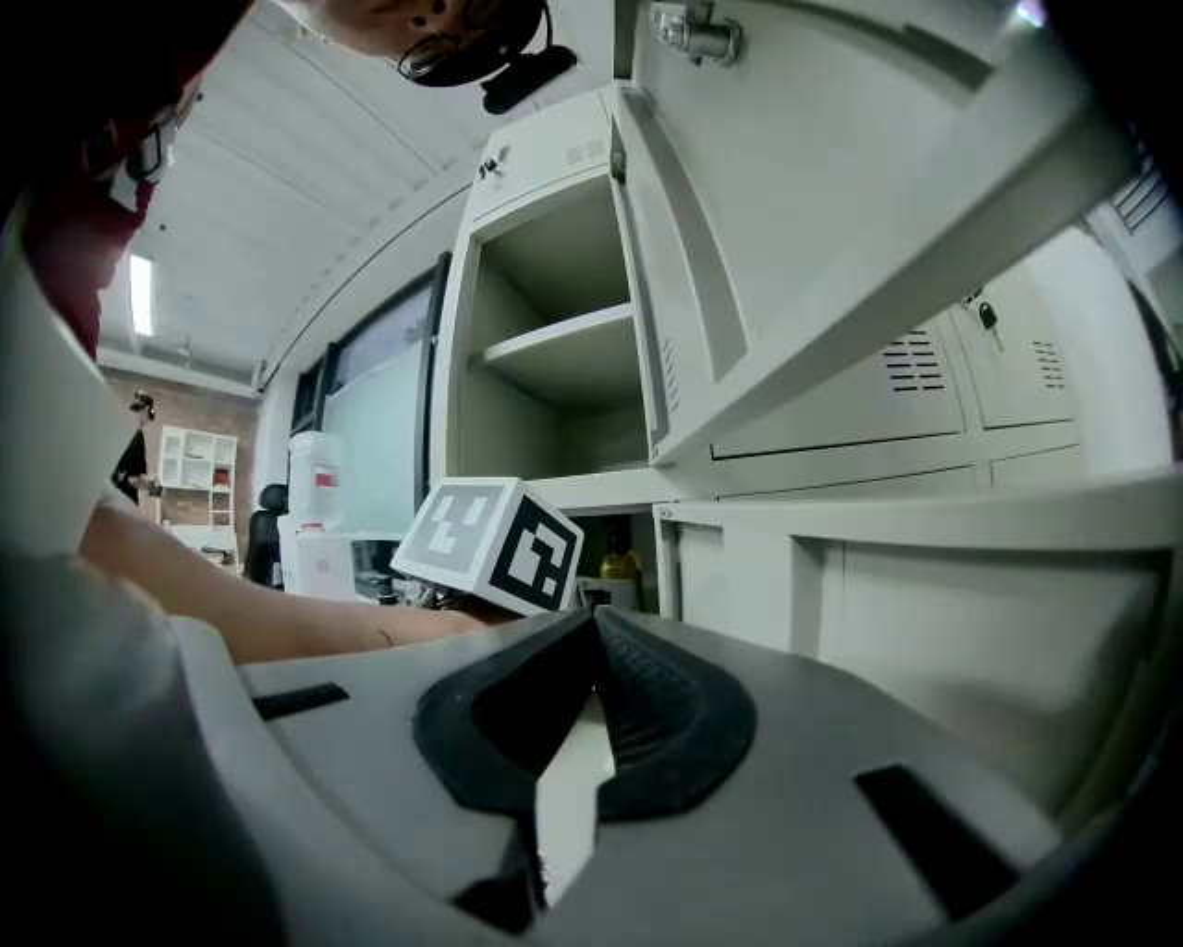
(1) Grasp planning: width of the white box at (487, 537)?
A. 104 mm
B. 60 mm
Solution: B
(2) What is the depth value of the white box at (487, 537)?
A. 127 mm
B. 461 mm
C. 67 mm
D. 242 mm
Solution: A
